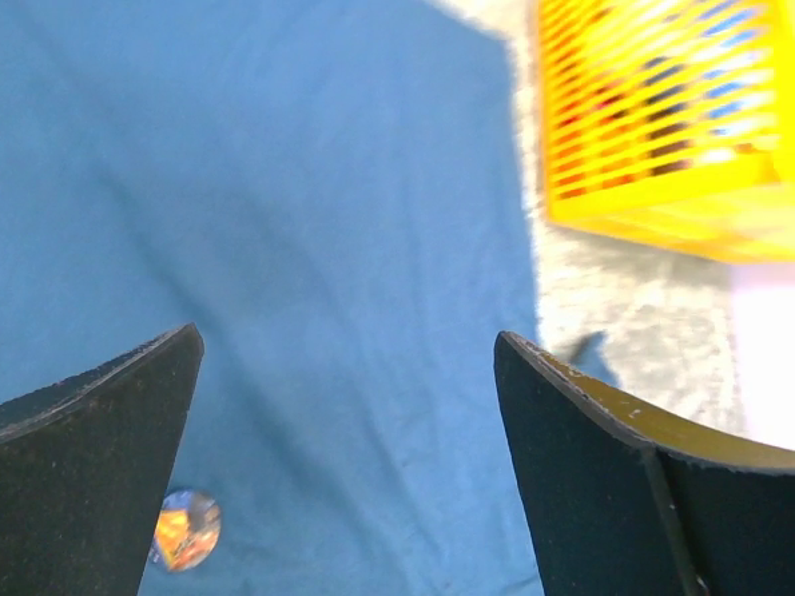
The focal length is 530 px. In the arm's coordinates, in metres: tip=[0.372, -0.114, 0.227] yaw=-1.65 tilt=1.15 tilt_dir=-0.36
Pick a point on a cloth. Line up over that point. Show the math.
Cloth: at (255, 147)
Spot straight below the gripper: (180, 358)
Offset right in the picture: about 0.040 m
Offset up in the picture: about 0.150 m
Picture right, in the arm's axes = (cos(yaw), sin(yaw)) = (cos(-1.65), sin(-1.65)) = (-0.079, -0.997)
Picture up, in the arm's axes = (-sin(yaw), cos(yaw)) = (0.997, -0.079)
Move = offset right * picture right + offset up * picture up = 0.040 * (-0.079, -0.997) + 0.150 * (0.997, -0.079) = (0.146, -0.052) m
Goal = tip + move = (0.372, -0.114) + (0.146, -0.052) = (0.518, -0.166) m
Length of the move = sqrt(0.146^2 + (-0.052)^2) = 0.155 m
Lined up to begin with (within 0.02 m)? 0.155 >= 0.02, so no
